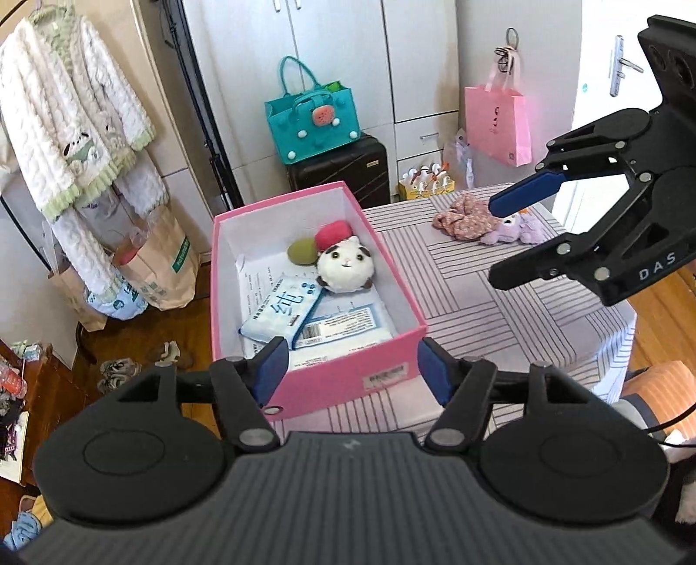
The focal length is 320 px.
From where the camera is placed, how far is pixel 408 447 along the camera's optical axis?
2.17 inches

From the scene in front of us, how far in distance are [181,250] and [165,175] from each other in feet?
1.087

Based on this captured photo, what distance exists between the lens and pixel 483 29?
0.929 m

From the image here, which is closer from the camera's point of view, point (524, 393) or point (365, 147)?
point (524, 393)

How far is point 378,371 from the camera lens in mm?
312

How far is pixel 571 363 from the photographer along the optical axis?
0.342 metres

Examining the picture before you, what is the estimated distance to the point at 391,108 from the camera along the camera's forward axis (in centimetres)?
121.7

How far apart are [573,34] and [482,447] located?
1055 mm

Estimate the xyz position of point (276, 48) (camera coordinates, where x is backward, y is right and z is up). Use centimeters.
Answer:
(-90.5, -25.5, 75.6)

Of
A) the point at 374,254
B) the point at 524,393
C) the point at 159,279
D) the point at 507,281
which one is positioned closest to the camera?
the point at 524,393

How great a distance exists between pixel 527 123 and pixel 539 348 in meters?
0.889

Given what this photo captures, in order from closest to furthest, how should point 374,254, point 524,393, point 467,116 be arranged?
point 524,393
point 374,254
point 467,116

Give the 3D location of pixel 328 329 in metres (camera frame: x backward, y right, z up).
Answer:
(-0.398, -0.028, -0.076)

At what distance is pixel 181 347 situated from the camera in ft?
3.805

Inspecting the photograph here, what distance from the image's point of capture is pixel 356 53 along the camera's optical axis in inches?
39.74

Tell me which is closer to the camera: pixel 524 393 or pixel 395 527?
pixel 395 527

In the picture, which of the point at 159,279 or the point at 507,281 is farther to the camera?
the point at 159,279

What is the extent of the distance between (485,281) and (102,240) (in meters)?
1.559

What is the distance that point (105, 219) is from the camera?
113.1 cm

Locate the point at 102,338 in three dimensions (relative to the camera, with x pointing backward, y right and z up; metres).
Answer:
(-1.267, -1.263, -0.357)

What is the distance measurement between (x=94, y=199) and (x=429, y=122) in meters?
1.322

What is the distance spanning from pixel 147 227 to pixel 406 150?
1135mm

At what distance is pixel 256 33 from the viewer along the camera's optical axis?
33.36 inches
